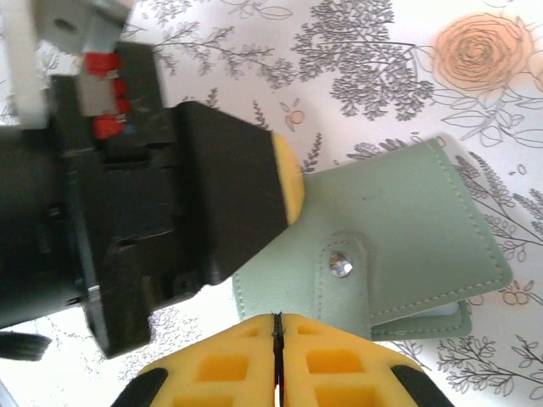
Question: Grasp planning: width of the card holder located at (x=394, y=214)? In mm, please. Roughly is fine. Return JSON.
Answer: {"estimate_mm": 108}

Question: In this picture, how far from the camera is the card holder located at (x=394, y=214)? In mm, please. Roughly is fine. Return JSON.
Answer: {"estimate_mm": 139}

